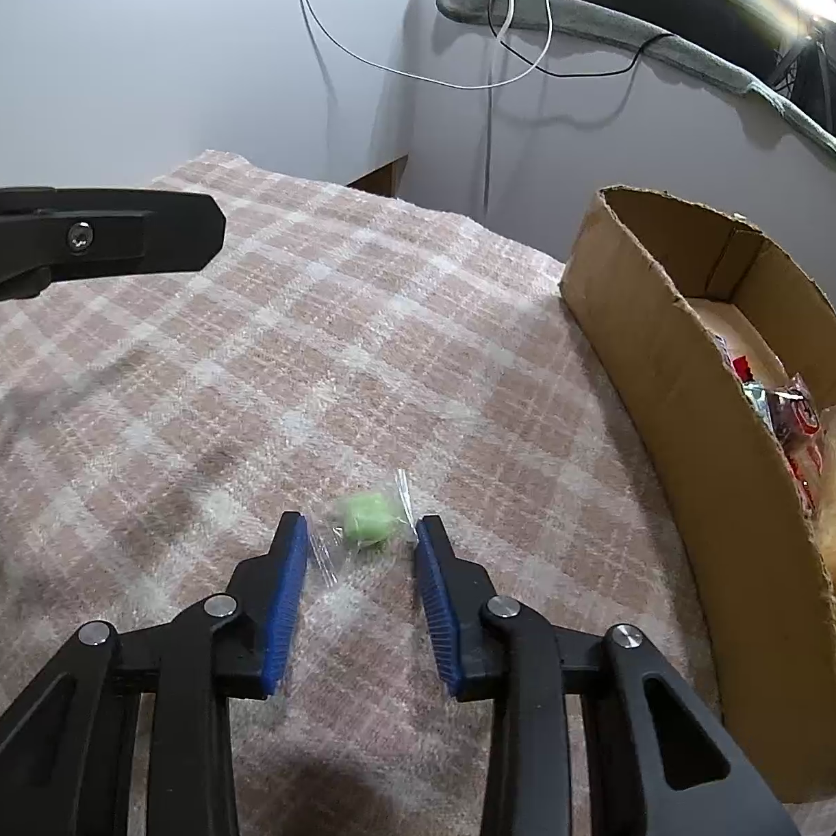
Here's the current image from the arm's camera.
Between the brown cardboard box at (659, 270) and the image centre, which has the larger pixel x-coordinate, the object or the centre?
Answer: the object
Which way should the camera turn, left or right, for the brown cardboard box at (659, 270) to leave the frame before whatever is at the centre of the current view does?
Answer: left
